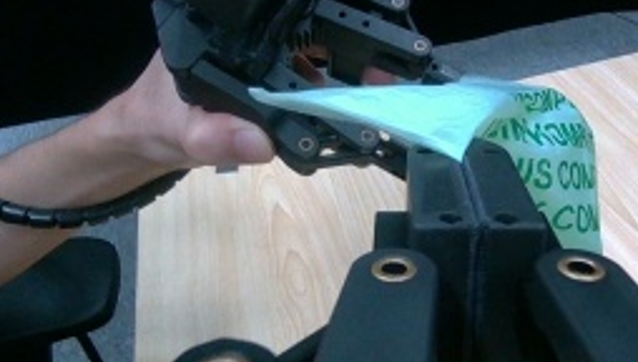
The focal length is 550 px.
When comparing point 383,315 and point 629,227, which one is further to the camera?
point 629,227

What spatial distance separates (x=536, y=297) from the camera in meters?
0.070

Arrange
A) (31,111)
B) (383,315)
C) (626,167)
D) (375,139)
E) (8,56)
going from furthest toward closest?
(31,111) > (8,56) > (626,167) > (375,139) > (383,315)

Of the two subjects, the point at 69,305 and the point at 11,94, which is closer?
the point at 69,305

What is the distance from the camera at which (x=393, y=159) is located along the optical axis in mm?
202

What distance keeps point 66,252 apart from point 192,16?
34.6cm

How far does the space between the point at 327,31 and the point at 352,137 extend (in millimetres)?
56

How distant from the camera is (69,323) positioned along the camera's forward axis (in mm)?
436

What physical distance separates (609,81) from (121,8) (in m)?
1.078

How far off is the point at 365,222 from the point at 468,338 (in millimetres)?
394

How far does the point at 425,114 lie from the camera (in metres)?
0.127

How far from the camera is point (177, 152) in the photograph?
264 millimetres

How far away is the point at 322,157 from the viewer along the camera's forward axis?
201 millimetres

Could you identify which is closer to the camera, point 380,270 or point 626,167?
point 380,270

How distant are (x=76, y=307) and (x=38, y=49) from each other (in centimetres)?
103.6

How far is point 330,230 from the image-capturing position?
47.5cm

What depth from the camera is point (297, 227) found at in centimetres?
48.3

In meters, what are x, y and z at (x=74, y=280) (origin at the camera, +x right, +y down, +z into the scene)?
(-0.190, 0.077, 0.462)

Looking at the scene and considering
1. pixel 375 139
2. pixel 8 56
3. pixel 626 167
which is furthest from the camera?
pixel 8 56

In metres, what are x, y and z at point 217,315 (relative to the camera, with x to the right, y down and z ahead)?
(-0.075, 0.101, 0.431)

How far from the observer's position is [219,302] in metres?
0.440

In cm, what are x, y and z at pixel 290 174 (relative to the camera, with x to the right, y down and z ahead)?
(-2.6, -0.6, 53.4)

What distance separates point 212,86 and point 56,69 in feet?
4.228
